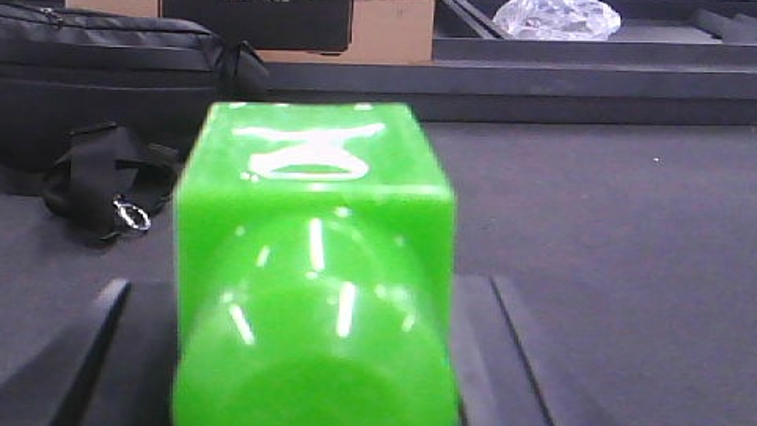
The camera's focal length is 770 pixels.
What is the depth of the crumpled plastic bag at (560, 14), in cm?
161.5
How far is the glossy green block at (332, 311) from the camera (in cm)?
8.2
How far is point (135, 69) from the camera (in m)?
0.799
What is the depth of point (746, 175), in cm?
88.1
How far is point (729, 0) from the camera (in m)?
1.930
